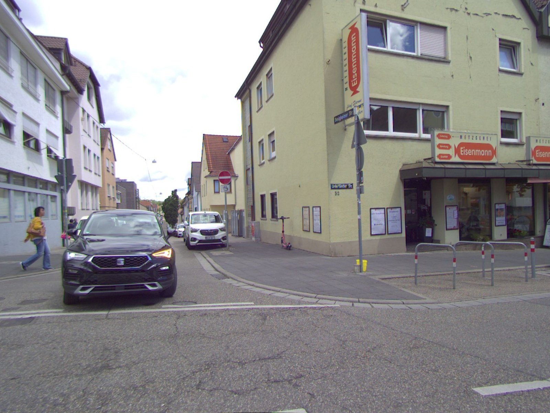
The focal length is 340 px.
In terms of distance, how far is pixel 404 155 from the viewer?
40.0ft

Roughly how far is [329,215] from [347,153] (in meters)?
2.06

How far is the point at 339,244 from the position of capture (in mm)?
11075

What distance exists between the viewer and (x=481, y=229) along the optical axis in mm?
14357

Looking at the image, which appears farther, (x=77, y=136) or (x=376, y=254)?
(x=77, y=136)

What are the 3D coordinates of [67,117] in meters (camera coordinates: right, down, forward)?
(-15.53, -6.40, 24.78)

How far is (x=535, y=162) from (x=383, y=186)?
6698mm

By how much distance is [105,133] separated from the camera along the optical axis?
39300 mm

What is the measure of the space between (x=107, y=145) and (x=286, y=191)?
34030 millimetres

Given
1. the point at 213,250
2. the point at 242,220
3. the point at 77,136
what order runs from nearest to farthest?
1. the point at 213,250
2. the point at 242,220
3. the point at 77,136

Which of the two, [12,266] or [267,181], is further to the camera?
[267,181]

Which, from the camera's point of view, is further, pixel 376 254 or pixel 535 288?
pixel 376 254

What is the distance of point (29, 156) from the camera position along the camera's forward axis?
15.7m

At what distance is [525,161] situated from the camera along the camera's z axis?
43.5 ft

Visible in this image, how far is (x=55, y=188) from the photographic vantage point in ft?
66.5

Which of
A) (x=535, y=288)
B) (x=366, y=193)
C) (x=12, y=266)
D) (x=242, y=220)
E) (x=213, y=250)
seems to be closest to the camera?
(x=535, y=288)

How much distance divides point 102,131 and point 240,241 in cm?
3098

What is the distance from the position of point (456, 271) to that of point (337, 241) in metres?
3.50

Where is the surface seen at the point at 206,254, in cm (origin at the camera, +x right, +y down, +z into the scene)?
(-234, 159, 1149)

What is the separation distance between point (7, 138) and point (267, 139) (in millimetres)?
11091

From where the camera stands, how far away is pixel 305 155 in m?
12.3

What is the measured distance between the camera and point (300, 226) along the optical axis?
13.0 m

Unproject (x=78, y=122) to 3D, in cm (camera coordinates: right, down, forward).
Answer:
(-1500, -615, 2530)
